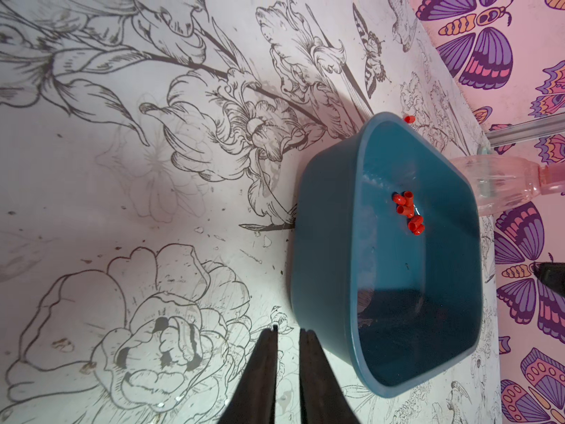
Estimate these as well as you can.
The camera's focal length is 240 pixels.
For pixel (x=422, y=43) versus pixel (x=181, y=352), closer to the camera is pixel (x=181, y=352).
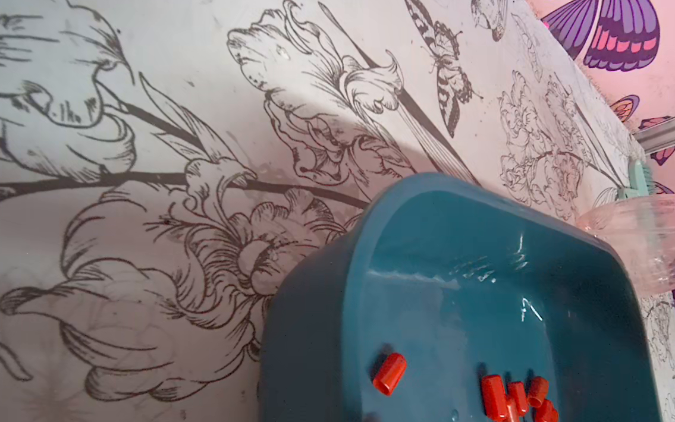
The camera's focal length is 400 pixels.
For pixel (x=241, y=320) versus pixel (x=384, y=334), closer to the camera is pixel (x=241, y=320).
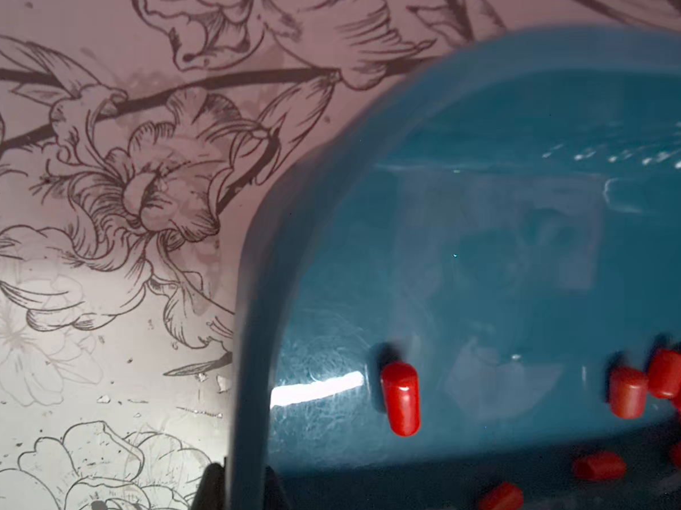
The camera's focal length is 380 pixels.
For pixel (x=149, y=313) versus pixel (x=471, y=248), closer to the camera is pixel (x=149, y=313).
